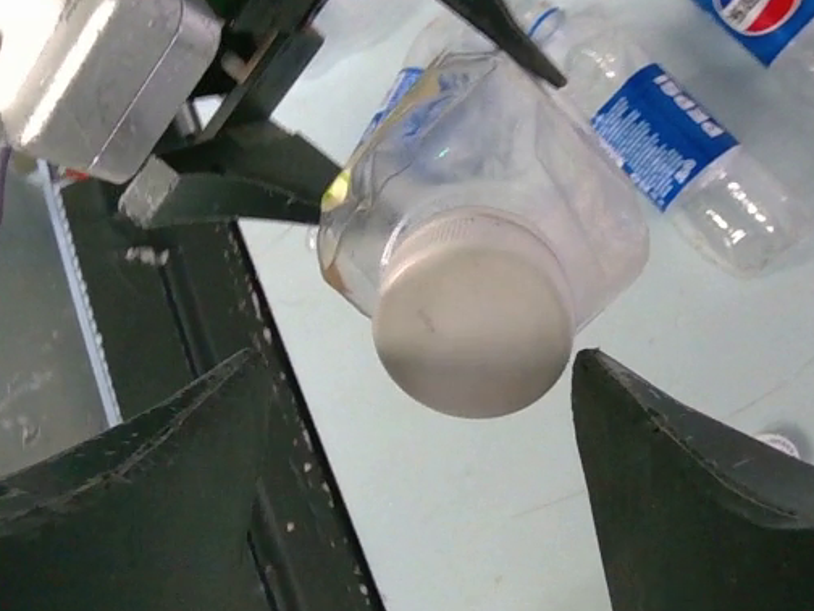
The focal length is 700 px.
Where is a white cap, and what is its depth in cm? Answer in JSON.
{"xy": [474, 317], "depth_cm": 13.3}
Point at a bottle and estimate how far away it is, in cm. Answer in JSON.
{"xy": [806, 33], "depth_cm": 43.7}
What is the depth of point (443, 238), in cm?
13.3
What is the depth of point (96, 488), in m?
0.077
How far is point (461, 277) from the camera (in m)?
0.131
